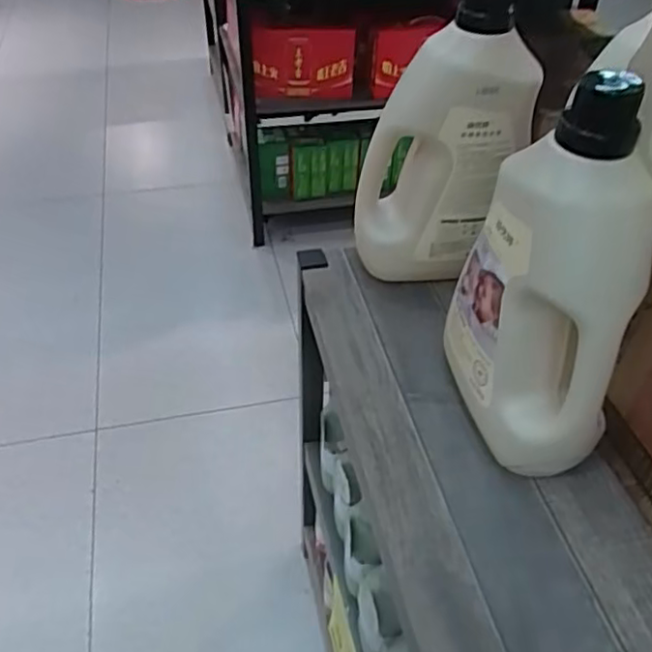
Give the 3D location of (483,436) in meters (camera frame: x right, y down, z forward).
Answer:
(0.161, 0.114, 0.666)

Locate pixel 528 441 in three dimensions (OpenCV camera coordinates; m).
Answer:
(0.194, 0.111, 0.623)

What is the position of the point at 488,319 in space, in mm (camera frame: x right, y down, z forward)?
(152, -6, 612)

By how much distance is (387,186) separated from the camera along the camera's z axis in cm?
85.0

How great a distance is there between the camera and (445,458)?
67.8 cm

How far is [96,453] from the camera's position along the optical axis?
1.63 meters

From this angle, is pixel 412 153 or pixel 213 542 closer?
pixel 412 153

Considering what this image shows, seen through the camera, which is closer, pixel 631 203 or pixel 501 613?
pixel 631 203

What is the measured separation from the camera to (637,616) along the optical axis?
560 mm

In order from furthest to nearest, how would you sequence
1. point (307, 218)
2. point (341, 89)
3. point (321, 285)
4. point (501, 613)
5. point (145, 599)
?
point (307, 218) > point (341, 89) > point (145, 599) > point (321, 285) > point (501, 613)

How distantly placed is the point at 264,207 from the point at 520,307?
5.602ft

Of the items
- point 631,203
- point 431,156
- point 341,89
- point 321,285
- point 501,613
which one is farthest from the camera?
point 341,89

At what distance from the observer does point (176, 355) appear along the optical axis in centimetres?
190.6

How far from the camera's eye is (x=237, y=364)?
73.21 inches

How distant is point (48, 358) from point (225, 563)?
92.3 centimetres

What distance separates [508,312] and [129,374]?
56.80 inches

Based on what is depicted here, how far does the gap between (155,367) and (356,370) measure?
121.2 centimetres

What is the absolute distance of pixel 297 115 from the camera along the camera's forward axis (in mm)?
1926

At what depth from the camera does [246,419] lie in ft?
5.69

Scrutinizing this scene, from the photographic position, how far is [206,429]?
171.5 centimetres

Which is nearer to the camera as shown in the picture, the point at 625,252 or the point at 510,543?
the point at 625,252

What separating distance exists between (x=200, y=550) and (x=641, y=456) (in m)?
1.12

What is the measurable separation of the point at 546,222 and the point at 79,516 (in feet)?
4.49
